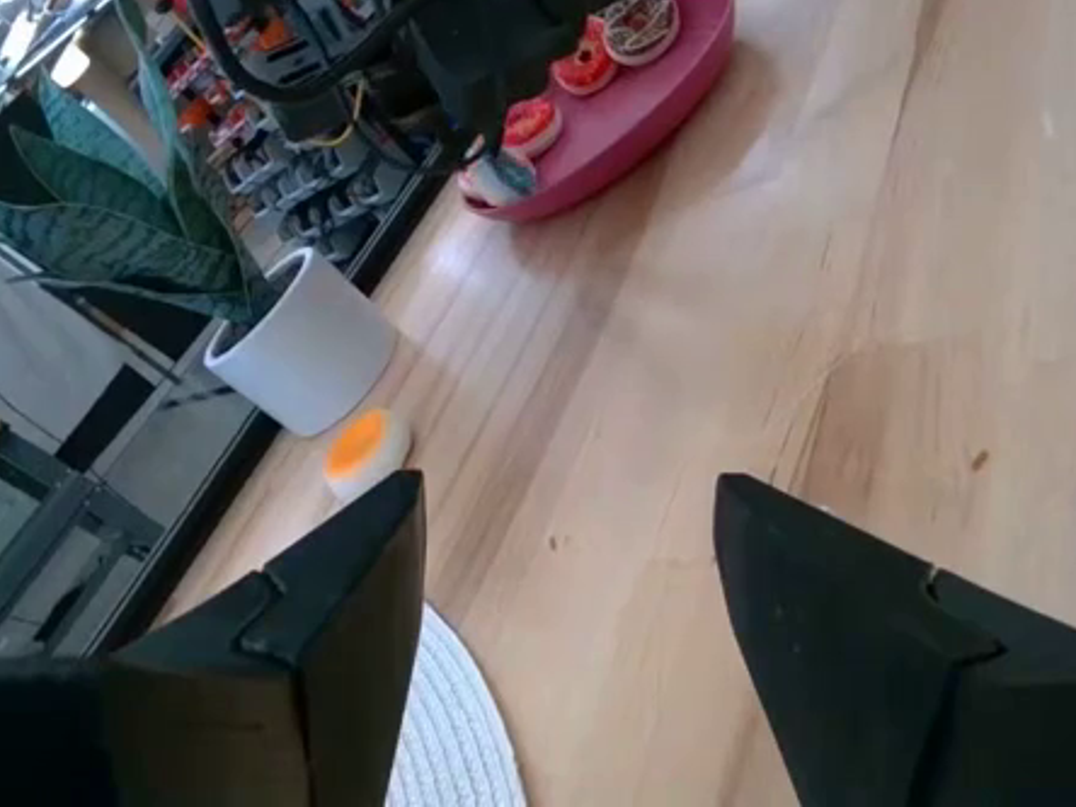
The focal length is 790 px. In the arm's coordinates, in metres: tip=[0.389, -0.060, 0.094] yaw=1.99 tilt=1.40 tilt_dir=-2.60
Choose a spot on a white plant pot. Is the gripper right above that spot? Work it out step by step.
White plant pot: pixel (306, 362)
Spot straight below the gripper: below the picture
Gap right in the picture ≈ -0.192 m
Gap up in the picture ≈ 0.301 m
Picture right, in the arm's axes = (cos(yaw), sin(yaw)) = (cos(1.99), sin(1.99)) = (-0.407, 0.913)
Picture up, in the arm's axes = (-sin(yaw), cos(yaw)) = (-0.913, -0.407)
Move = gap right × picture right + gap up × picture up = -0.192 × (-0.407, 0.913) + 0.301 × (-0.913, -0.407) = (-0.197, -0.298) m
Target = tip + move = (0.389, -0.060) + (-0.197, -0.298) = (0.192, -0.358) m
Length of the move = √((-0.197)² + (-0.298)²) = 0.357 m
Lined up (within 0.02 m)? 0.357 ≥ 0.02, so no
